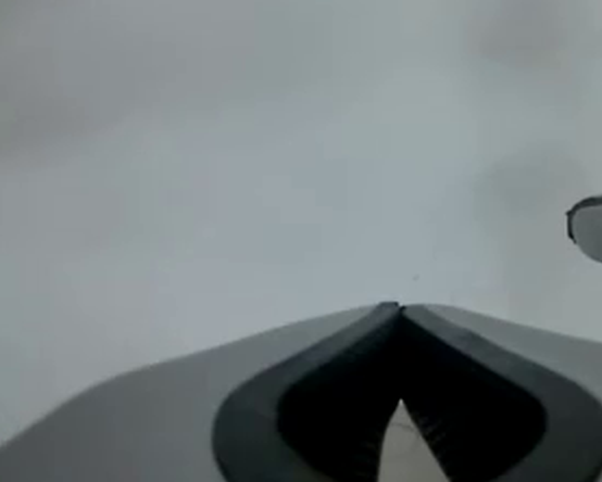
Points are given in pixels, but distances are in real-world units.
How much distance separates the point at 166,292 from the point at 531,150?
0.696 metres

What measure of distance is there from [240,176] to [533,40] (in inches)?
22.33

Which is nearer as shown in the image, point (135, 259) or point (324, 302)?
point (324, 302)

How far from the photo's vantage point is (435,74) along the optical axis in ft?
1.464

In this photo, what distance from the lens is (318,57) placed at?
0.513 meters

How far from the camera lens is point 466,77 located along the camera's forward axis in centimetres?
42.9

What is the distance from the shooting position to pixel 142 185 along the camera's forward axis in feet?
2.175

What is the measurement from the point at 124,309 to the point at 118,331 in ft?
0.184

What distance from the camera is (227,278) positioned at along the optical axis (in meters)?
0.608

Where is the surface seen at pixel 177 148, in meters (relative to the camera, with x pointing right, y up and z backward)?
(-0.243, 0.166, -0.627)

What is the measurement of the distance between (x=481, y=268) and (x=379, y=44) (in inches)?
16.11

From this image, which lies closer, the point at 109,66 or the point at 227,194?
the point at 227,194

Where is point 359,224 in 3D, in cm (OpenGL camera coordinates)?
(9.1, 2.4, -51.8)

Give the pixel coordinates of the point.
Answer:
(398,313)

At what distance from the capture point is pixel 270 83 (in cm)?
54.9

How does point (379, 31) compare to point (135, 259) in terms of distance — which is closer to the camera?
point (379, 31)

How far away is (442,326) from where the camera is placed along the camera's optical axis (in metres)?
0.094

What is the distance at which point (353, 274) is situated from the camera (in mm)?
531
